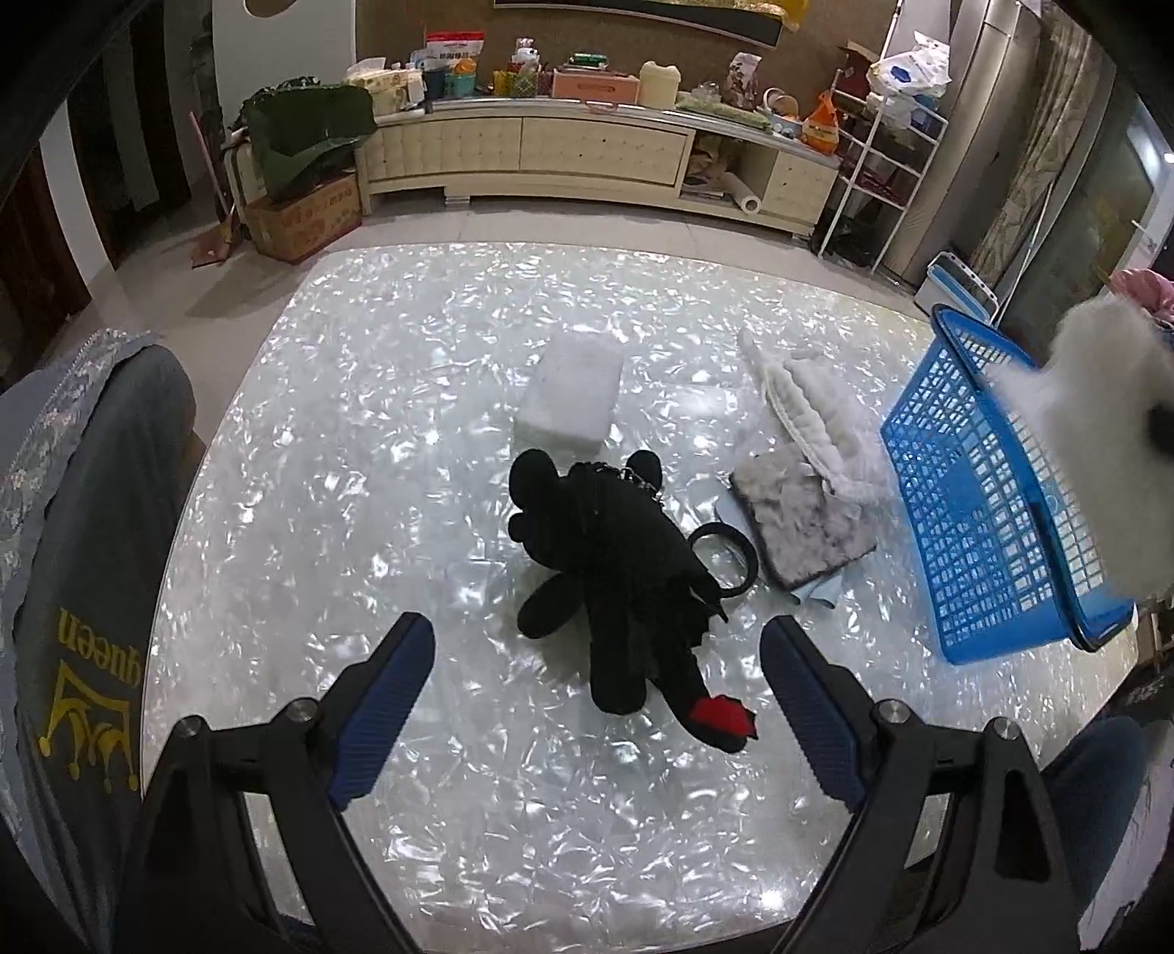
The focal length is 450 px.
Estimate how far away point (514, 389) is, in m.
0.32
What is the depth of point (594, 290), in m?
0.40
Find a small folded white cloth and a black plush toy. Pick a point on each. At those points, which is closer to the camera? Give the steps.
Small folded white cloth: at (573, 397), depth ≈ 29.5 cm
Black plush toy: at (617, 558), depth ≈ 20.3 cm
Depths: 20.3 < 29.5
Answer: black plush toy
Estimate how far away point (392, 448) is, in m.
0.28
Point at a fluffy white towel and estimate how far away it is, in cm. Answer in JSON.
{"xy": [815, 397], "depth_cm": 32.5}
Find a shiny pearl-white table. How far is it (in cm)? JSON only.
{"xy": [353, 456], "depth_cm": 27.4}
